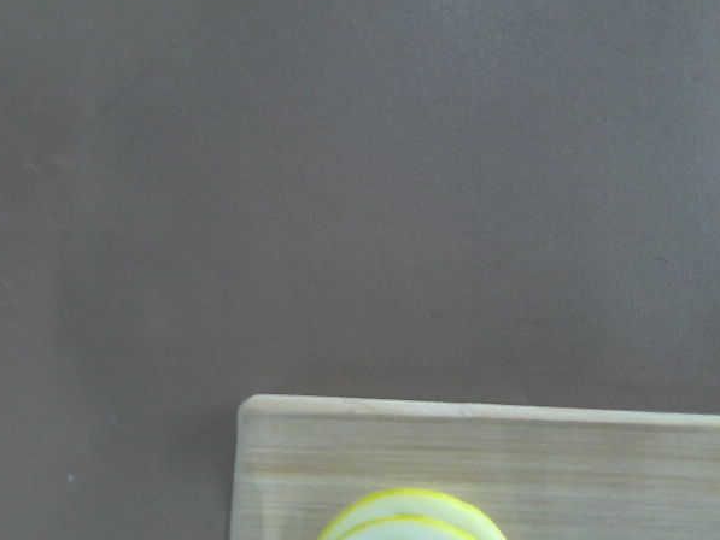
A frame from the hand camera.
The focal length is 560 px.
### How far into the scene is the spot at x=533, y=461, counting from the camera? No need to be exact.
16 cm

### is the spot at x=138, y=363 further away than 30 cm from cam
Reply YES or NO.
NO

### How far away from the viewer does the spot at x=580, y=263 sit? No need to be exact.
18 cm

### Tell me the distance from the viewpoint to the spot at x=99, y=361. No need to be exact.
18 cm

### Depth estimate for the spot at x=358, y=322, please. No need to be exact.
18 cm

### Camera-to-spot at x=540, y=368 range? No need to be exact.
18 cm

### If I'm looking through this camera, how far away is the spot at x=622, y=123? No need to be exact.
19 cm

